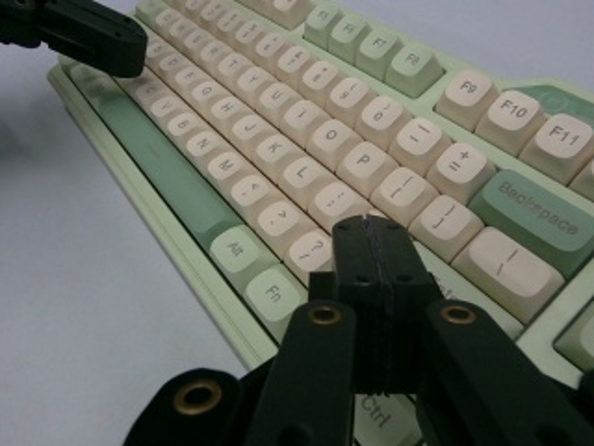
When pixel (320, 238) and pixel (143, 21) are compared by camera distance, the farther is pixel (143, 21).
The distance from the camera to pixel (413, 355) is 0.073 m.
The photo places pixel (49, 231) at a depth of 0.216 m.
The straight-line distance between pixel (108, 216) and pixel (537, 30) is 0.244 m.
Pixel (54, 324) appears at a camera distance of 0.184 m.
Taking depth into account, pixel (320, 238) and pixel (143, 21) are 0.206 m apart.
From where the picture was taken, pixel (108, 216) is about 0.211 m away.
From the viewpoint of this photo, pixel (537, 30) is 0.203 m away.
